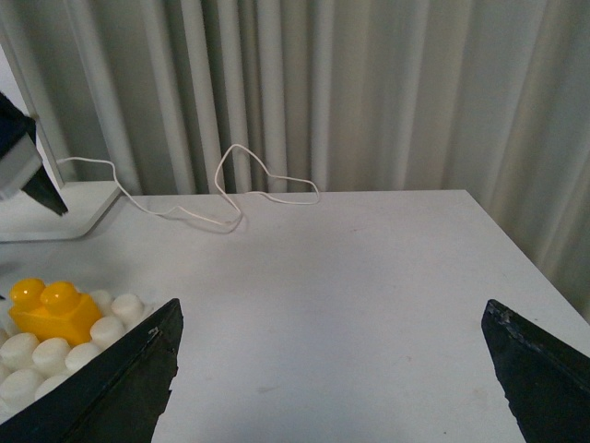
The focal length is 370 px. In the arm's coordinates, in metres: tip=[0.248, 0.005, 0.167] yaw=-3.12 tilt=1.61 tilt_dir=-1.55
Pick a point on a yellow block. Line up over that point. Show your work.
Yellow block: at (52, 311)
Spot straight below the gripper: below the image
Offset right in the image ≈ -0.213 m
Offset up in the image ≈ 0.154 m
Image right, in the arm's axes = (cos(yaw), sin(yaw)) = (cos(-3.12), sin(-3.12)) = (-1.000, -0.022)
Image up, in the arm's axes = (-sin(yaw), cos(yaw)) = (0.022, -1.000)
Move = offset right * image right + offset up * image up = -0.213 * (-1.000, -0.022) + 0.154 * (0.022, -1.000) = (0.216, -0.149) m
Target = tip + move = (0.248, 0.005) + (0.216, -0.149) = (0.464, -0.144) m
Length of the move = sqrt(0.216^2 + (-0.149)^2) = 0.262 m
Lined up already (within 0.02 m)? 0.262 >= 0.02, so no
